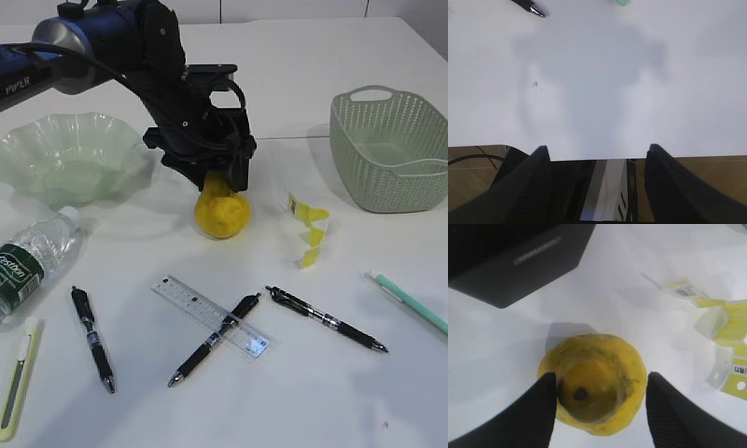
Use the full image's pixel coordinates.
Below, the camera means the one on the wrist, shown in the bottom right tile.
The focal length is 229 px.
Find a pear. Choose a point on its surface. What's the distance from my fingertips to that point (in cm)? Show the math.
Where the fingertips would meet: at (601, 388), depth: about 12.0 cm
Pear: at (597, 401), depth: about 10.4 cm
Forward = object depth - fingertip depth = 10.4 - 12.0 = -1.6 cm
Right of the fingertips: about -0.2 cm
Down from the fingertips: about 0.1 cm
Straight-line distance = sqrt(forward^2 + right^2 + down^2) = sqrt((-1.6)^2 + (-0.2)^2 + 0.1^2) = 1.6 cm
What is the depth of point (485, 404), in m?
0.174
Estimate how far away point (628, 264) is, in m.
0.199
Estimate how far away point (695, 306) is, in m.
0.211
